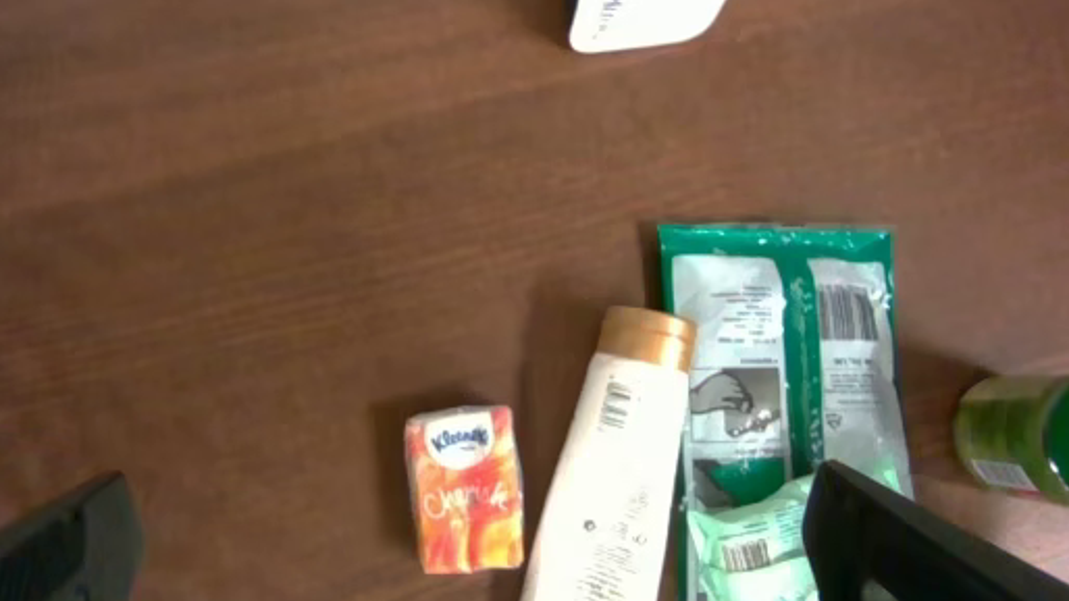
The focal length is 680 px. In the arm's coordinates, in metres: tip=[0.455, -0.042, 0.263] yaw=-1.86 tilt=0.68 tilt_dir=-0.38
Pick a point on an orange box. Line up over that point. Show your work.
Orange box: at (462, 460)
Going straight down, the gripper lands at: (435, 443)
Offset right in the picture ≈ 0.013 m
Offset up in the picture ≈ -0.008 m
Picture right, in the arm's axes = (cos(yaw), sin(yaw)) = (cos(-1.86), sin(-1.86)) = (-0.285, -0.958)
Picture up, in the arm's axes = (-sin(yaw), cos(yaw)) = (0.958, -0.285)
Move = offset right × picture right + offset up × picture up = 0.013 × (-0.285, -0.958) + (-0.008) × (0.958, -0.285) = (-0.011, -0.010) m
New position = tip + move = (0.455, -0.042) + (-0.011, -0.010) = (0.444, -0.052) m
Length of the move = √((-0.011)² + (-0.010)²) = 0.015 m
Lined up before moving (within 0.02 m)? 0.015 < 0.02, so yes
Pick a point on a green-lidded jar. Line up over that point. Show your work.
Green-lidded jar: at (1045, 429)
Going straight down, the gripper lands at: (435, 443)
Offset right in the picture ≈ 0.295 m
Offset up in the picture ≈ 0.009 m
Picture right, in the arm's axes = (cos(yaw), sin(yaw)) = (cos(-1.86), sin(-1.86)) = (-0.285, -0.958)
Picture up, in the arm's axes = (-sin(yaw), cos(yaw)) = (0.958, -0.285)
Move = offset right × picture right + offset up × picture up = 0.295 × (-0.285, -0.958) + 0.009 × (0.958, -0.285) = (-0.075, -0.285) m
New position = tip + move = (0.455, -0.042) + (-0.075, -0.285) = (0.380, -0.327) m
Length of the move = √((-0.075)² + (-0.285)²) = 0.295 m
Lined up before moving (within 0.02 m)? 0.295 ≥ 0.02, so no
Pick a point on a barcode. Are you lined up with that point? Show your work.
Barcode: at (845, 310)
Going straight down, the gripper lands at: (435, 443)
Offset right in the picture ≈ 0.227 m
Offset up in the picture ≈ 0.074 m
Picture right, in the arm's axes = (cos(yaw), sin(yaw)) = (cos(-1.86), sin(-1.86)) = (-0.285, -0.958)
Picture up, in the arm's axes = (-sin(yaw), cos(yaw)) = (0.958, -0.285)
Move = offset right × picture right + offset up × picture up = 0.227 × (-0.285, -0.958) + 0.074 × (0.958, -0.285) = (0.006, -0.239) m
New position = tip + move = (0.455, -0.042) + (0.006, -0.239) = (0.461, -0.281) m
Length of the move = √(0.006² + (-0.239)²) = 0.239 m
Lined up (within 0.02 m)? 0.239 ≥ 0.02, so no
